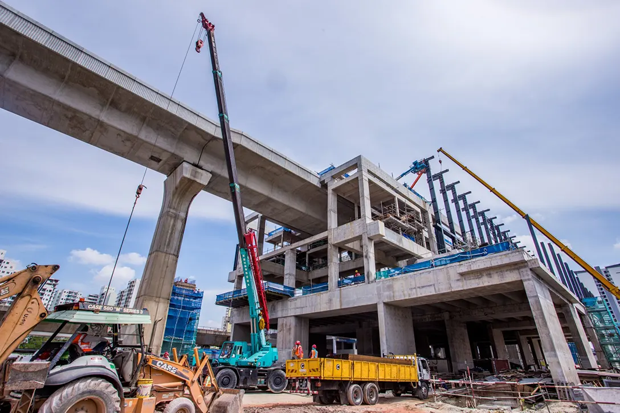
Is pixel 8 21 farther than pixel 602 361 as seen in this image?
No

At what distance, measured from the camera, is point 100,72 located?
58.1ft

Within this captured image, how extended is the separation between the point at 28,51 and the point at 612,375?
30751 mm

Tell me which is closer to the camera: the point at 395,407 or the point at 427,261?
the point at 395,407

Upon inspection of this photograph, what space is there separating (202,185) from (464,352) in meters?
24.3

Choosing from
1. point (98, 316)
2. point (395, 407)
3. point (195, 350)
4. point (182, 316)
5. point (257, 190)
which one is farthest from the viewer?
point (182, 316)

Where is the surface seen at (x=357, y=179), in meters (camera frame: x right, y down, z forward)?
(4.14, -2.38, 28.64)

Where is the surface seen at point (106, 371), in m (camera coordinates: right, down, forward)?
(-3.33, 2.69, 5.38)

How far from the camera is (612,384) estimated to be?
1546 cm

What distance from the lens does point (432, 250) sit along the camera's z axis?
33250 mm

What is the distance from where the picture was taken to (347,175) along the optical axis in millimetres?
31734

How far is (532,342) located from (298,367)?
44065 mm

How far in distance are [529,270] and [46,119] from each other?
91.4 feet

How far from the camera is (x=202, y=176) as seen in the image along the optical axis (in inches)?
887

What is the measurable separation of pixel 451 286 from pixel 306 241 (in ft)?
44.4

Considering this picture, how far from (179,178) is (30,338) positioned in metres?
14.9

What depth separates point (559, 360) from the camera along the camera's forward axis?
1538 cm

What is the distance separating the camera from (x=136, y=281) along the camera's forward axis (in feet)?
249

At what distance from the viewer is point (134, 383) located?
6.21 m

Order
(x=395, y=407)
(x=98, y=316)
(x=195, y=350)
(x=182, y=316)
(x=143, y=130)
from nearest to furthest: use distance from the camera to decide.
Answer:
(x=98, y=316)
(x=195, y=350)
(x=395, y=407)
(x=143, y=130)
(x=182, y=316)

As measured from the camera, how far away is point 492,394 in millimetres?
15383

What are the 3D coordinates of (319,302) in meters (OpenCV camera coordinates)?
(0.73, 7.43, 25.39)
